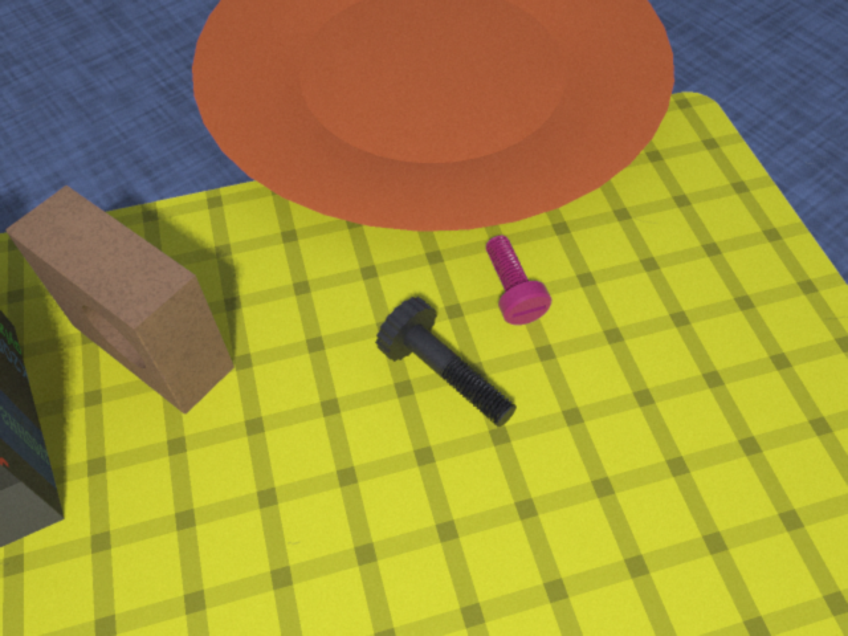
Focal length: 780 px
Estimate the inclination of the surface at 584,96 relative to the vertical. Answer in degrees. 70
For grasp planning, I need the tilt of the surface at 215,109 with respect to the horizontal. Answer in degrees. 10
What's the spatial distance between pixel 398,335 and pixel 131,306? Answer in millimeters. 87
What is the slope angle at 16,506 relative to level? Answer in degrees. 90
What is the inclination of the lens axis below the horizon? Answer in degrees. 57
